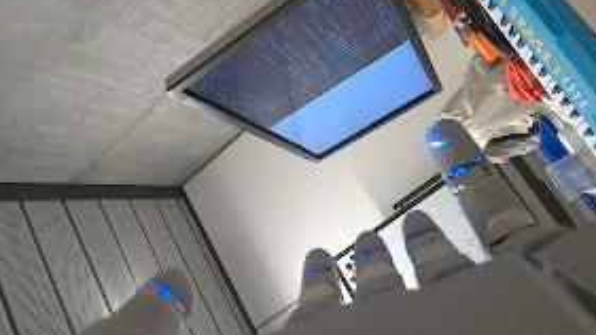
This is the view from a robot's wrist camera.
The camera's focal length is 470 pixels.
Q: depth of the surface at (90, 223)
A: Roughly 1.94 m.
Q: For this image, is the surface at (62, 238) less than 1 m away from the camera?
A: No
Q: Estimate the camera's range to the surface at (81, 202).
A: The camera is 1.96 m from the surface at (81, 202).
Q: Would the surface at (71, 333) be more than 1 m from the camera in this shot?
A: Yes
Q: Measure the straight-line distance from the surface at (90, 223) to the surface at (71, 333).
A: Around 0.48 m.
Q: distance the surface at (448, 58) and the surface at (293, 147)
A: My estimate is 1.29 m.
